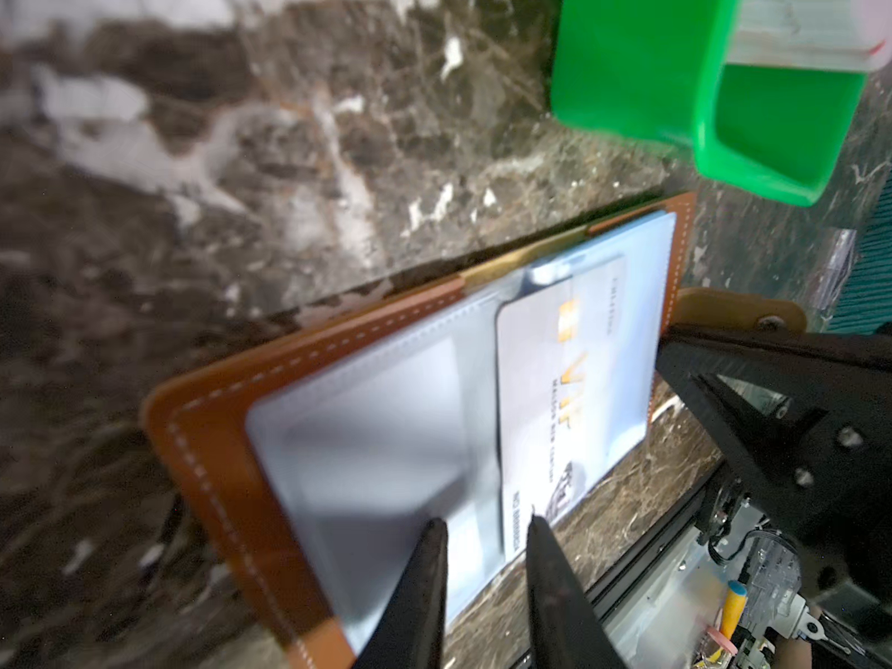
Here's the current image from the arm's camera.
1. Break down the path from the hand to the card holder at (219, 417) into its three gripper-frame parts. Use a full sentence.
Expressed in the hand's own frame, the displacement to the card holder at (219, 417) is 4.3 centimetres to the left, 4.6 centimetres up and 1.1 centimetres back.
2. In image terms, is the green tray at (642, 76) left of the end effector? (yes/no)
No.
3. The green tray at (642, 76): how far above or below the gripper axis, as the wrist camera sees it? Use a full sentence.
To line the gripper up with the green tray at (642, 76) in its own frame, it must move 9.4 centimetres up.
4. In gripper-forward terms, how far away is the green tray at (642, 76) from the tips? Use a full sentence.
The remaining forward travel before the fingers are even with the green tray at (642, 76) is 1.4 centimetres.
